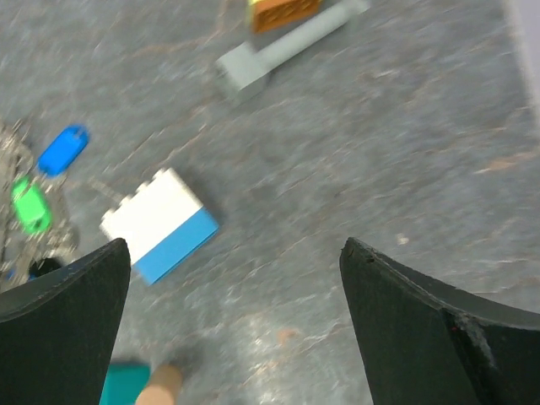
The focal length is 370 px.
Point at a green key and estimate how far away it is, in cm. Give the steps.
Pixel: (32, 205)
Edges: (18, 178), (42, 233)
Size in pixels = sqrt((42 - 18)**2 + (233 - 178)**2) = 60 px
Physical size ~ 4.9 cm
Distance from the camera = focal length * physical size / size in pixels = 370 * 4.9 / 60 = 30.2 cm
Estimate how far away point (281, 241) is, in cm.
29.8
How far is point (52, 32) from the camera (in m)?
0.32
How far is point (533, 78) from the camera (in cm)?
33.5
